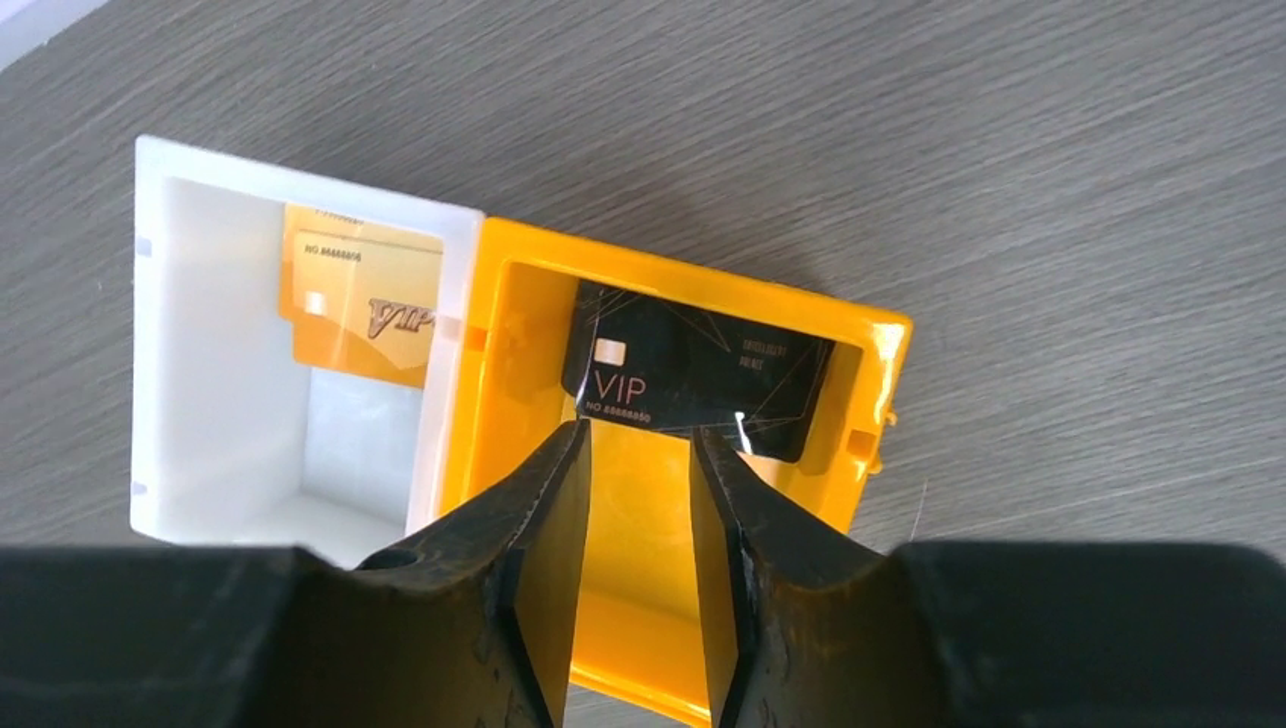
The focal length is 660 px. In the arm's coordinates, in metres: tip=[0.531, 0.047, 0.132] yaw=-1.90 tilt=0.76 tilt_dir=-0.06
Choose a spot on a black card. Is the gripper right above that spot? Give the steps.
Black card: pixel (677, 367)
Spot straight below the gripper: (701, 376)
Offset right in the picture ≈ -0.009 m
Offset up in the picture ≈ 0.002 m
Picture right, in the arm's axes = (cos(yaw), sin(yaw)) = (cos(-1.90), sin(-1.90)) = (-0.323, -0.946)
Picture up, in the arm's axes = (-sin(yaw), cos(yaw)) = (0.946, -0.323)
Move = offset right × picture right + offset up × picture up = -0.009 × (-0.323, -0.946) + 0.002 × (0.946, -0.323) = (0.005, 0.008) m
Goal = tip + move = (0.531, 0.047) + (0.005, 0.008) = (0.536, 0.055) m
Distance to move = √(0.005² + 0.008²) = 0.009 m
Lined up (within 0.02 m)? 0.009 < 0.02, so yes
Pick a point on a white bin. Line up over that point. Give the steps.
White bin: pixel (275, 458)
Spot straight below the gripper: (701, 376)
Offset right in the picture ≈ -0.192 m
Offset up in the picture ≈ -0.048 m
Picture right, in the arm's axes = (cos(yaw), sin(yaw)) = (cos(-1.90), sin(-1.90)) = (-0.323, -0.946)
Picture up, in the arm's axes = (-sin(yaw), cos(yaw)) = (0.946, -0.323)
Move = offset right × picture right + offset up × picture up = -0.192 × (-0.323, -0.946) + (-0.048) × (0.946, -0.323) = (0.017, 0.197) m
Goal = tip + move = (0.531, 0.047) + (0.017, 0.197) = (0.548, 0.244) m
Distance to move = √(0.017² + 0.197²) = 0.198 m
Lined up already (within 0.02 m)? 0.198 ≥ 0.02, so no
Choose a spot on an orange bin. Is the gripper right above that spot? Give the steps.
Orange bin: pixel (636, 652)
Spot straight below the gripper: (701, 376)
Offset right in the picture ≈ -0.024 m
Offset up in the picture ≈ -0.114 m
Picture right, in the arm's axes = (cos(yaw), sin(yaw)) = (cos(-1.90), sin(-1.90)) = (-0.323, -0.946)
Picture up, in the arm's axes = (-sin(yaw), cos(yaw)) = (0.946, -0.323)
Move = offset right × picture right + offset up × picture up = -0.024 × (-0.323, -0.946) + (-0.114) × (0.946, -0.323) = (-0.100, 0.060) m
Goal = tip + move = (0.531, 0.047) + (-0.100, 0.060) = (0.431, 0.107) m
Distance to move = √((-0.100)² + 0.060²) = 0.117 m
Lined up (within 0.02 m)? 0.117 ≥ 0.02, so no
